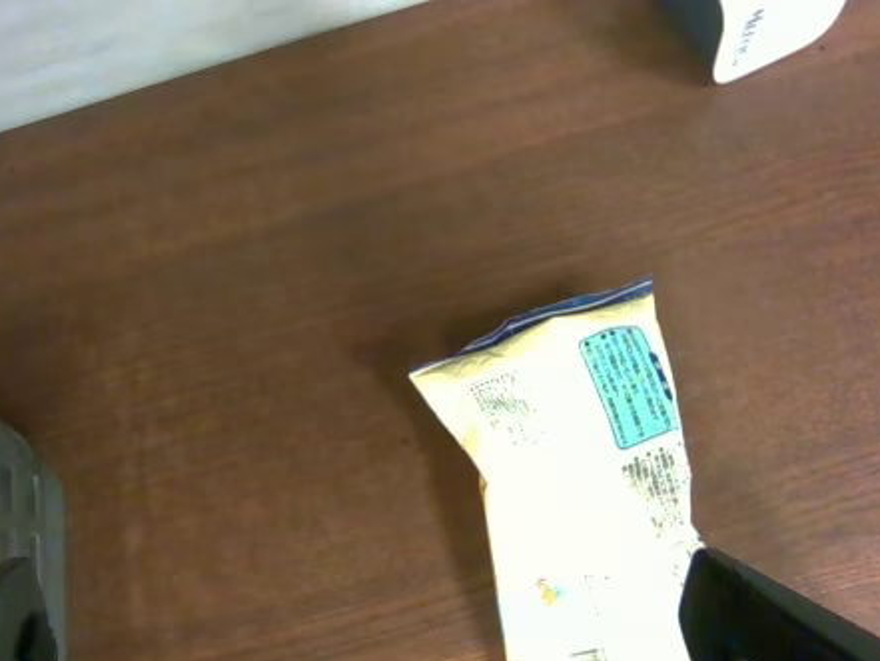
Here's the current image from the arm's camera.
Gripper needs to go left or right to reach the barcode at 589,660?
Right.
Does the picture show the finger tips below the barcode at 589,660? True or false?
False.
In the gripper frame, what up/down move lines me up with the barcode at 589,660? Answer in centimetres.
Move 18.9 centimetres down.
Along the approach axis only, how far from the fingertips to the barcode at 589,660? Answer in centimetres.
14.1 centimetres forward.
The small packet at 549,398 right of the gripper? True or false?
true
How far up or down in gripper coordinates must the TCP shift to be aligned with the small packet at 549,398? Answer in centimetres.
You'd move 8.7 centimetres down.
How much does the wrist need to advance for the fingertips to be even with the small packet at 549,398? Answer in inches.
Around 8.4 inches forward.
